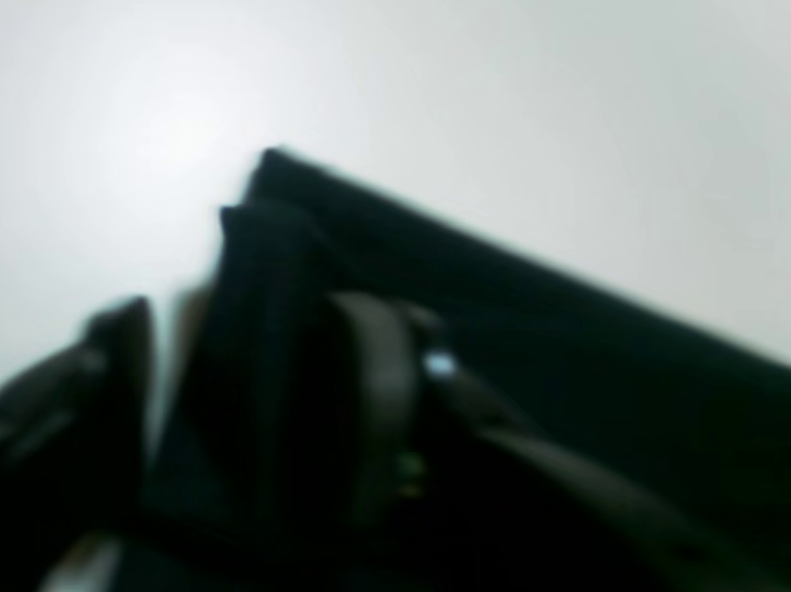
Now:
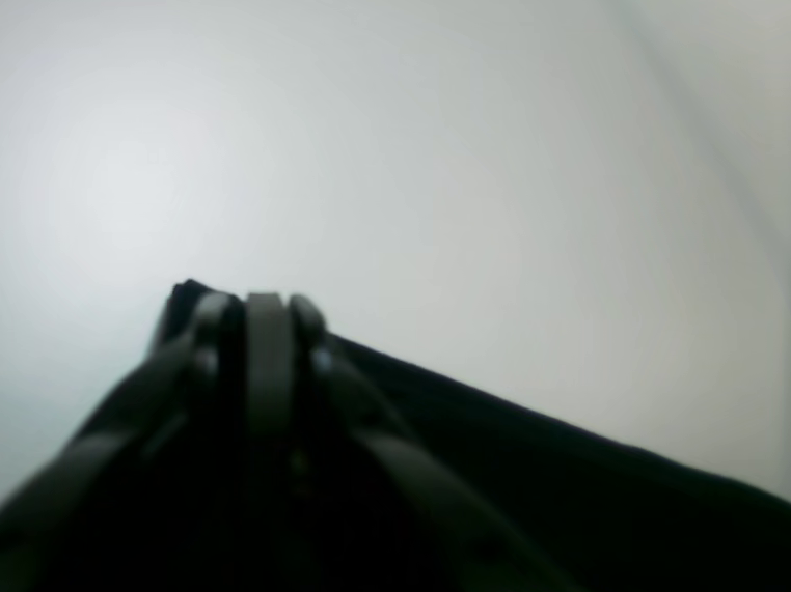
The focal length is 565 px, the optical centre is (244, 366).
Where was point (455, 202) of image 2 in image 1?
[578, 70]
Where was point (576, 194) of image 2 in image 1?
[724, 64]
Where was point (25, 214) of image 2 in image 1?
[82, 73]
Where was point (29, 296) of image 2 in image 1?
[88, 166]
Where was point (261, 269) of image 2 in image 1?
[348, 142]
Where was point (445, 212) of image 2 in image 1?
[566, 81]
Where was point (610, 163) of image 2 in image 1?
[767, 29]
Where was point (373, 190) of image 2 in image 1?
[481, 53]
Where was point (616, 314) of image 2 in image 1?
[766, 210]
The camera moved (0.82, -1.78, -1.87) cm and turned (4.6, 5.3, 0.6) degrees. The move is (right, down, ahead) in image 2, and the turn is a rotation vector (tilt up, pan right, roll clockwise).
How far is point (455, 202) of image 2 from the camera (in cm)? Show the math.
Match in image 1: (578, 70)
Lens distortion: small
Corrected for the turn = (578, 70) rotated by (-4.6, -5.3, -0.6) degrees = (498, 135)
Parallax in y = 135 - 202 = -67 px
Pixels from centre = 135 - 366 = -231 px
Depth = (focal length * move down - pixels from centre * move ahead) / parallax = (565 * (-1.78) - (-231) * (-1.87)) / (-67) = (-1005.7 - 431.97) / (-67) = -1437.67 / (-67) = 21.5 cm
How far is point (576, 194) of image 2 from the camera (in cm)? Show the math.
Match in image 1: (724, 64)
Lens distortion: too large to triangulate
Depth: about 22.6 cm
